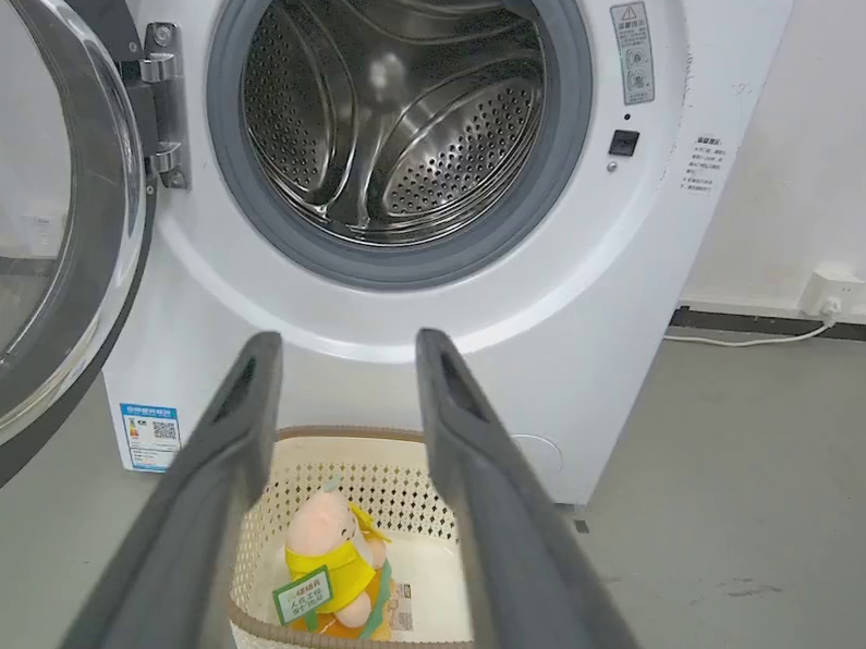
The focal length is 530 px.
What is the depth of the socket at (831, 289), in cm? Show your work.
Physical span ≈ 11.3 cm
Edge pixels: (817, 317), (843, 268)
Span in the image = √((843 - 817)² + (317 - 268)²) = 55 px
Depth = focal length × physical span / span in the image = 530 × 11.3 / 55 = 108.9 cm
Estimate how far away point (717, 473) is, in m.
0.788
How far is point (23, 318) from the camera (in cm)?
37.7
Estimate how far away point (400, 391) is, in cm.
58.9
